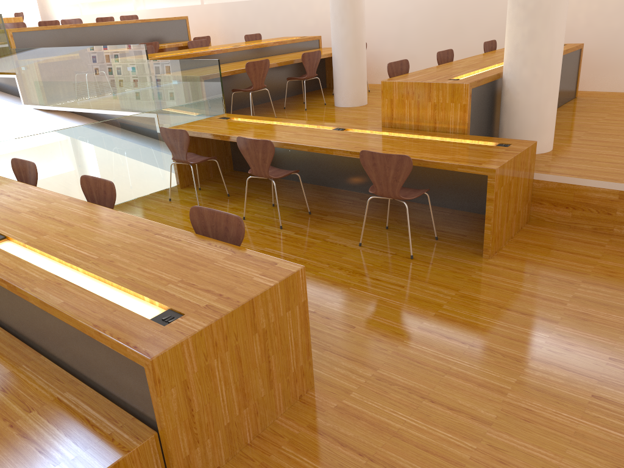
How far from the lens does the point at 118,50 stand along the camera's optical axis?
20.6ft

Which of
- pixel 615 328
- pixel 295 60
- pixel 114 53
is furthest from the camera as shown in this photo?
pixel 295 60

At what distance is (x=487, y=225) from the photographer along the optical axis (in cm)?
342

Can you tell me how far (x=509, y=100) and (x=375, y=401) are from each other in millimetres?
2937

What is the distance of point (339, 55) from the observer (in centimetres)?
665

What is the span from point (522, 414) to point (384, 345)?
0.72 metres

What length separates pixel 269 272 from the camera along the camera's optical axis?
2174 mm

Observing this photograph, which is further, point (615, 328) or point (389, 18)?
point (389, 18)

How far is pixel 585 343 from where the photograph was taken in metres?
2.59

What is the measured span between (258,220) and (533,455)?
2878 mm

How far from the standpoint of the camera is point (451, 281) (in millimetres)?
3252

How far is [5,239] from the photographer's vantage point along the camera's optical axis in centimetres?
274

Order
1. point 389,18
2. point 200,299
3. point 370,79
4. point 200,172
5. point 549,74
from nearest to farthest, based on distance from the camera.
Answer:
point 200,299, point 549,74, point 200,172, point 389,18, point 370,79

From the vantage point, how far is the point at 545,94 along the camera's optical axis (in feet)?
13.6

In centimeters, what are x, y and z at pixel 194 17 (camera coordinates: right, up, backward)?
(-233, 427, -1068)

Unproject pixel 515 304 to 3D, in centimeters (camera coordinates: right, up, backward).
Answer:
(112, -39, -296)

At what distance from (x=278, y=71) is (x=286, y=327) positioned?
6.13 metres

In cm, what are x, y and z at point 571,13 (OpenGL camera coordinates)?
(318, 270, -660)

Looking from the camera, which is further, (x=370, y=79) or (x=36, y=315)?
(x=370, y=79)

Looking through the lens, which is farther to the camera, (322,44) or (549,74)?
(322,44)

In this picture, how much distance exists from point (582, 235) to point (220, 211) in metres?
2.57

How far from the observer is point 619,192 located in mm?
3578

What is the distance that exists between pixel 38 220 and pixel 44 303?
1044 millimetres
